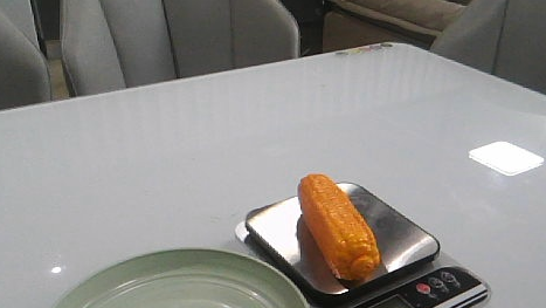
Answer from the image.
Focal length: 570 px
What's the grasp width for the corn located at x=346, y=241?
0.042 m
